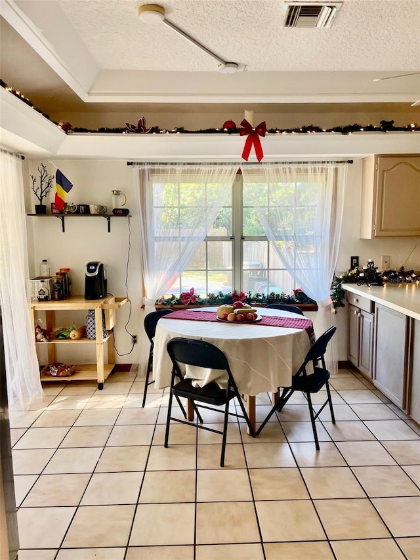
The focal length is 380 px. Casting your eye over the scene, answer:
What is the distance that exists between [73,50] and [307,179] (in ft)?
8.03

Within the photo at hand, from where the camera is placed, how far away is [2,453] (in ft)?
4.13

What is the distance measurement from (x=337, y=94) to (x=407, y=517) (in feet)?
10.1

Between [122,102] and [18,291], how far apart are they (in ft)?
6.24

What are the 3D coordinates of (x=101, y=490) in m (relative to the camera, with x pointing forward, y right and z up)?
(2.27, -0.64, -1.25)

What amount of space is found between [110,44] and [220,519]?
9.93 ft

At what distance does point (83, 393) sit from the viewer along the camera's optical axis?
3.71 m

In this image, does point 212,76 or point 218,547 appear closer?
point 218,547

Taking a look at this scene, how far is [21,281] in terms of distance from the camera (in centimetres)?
352

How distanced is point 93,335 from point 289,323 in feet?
6.49

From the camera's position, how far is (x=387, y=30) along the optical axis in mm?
2441

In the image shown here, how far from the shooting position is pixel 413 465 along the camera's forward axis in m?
2.50

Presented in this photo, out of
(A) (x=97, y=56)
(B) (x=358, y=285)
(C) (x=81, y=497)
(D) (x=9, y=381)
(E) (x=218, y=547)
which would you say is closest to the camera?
(E) (x=218, y=547)

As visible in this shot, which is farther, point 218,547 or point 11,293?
point 11,293

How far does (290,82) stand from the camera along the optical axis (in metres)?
3.17

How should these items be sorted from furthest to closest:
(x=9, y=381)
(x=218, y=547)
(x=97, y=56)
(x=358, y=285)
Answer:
(x=358, y=285) → (x=9, y=381) → (x=97, y=56) → (x=218, y=547)

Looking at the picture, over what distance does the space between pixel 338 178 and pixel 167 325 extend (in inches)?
96.0

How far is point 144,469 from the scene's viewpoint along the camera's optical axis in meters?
2.47

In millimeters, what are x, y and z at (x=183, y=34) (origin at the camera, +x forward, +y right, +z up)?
(2414, -167, 1543)

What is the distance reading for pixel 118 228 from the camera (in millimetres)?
4090

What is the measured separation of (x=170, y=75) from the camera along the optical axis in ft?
10.3

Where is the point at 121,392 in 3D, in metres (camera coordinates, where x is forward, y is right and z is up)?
(3.71, -0.85, -1.09)

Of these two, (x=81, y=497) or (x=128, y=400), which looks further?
(x=128, y=400)
